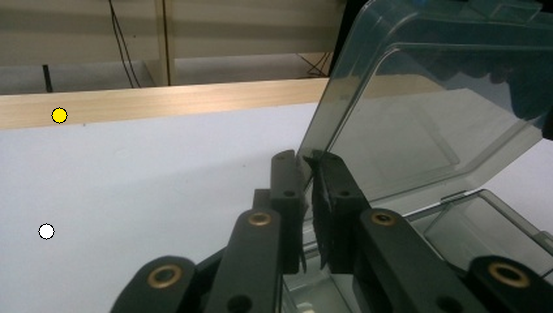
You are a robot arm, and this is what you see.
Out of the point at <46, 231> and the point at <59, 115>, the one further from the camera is the point at <59, 115>.
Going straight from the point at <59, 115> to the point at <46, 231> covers 7 inches.
